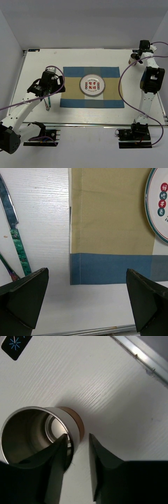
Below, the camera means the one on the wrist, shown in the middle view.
what's the forward distance to the blue-and-tan checked cloth placemat near 105,222 from the fingertips along the gripper's pointing direction
A: 0.096m
B: 0.147m
-> B
Is the blue-and-tan checked cloth placemat near 105,222 positioned to the left or right of the gripper in this frame?
A: right
B: left
-> A
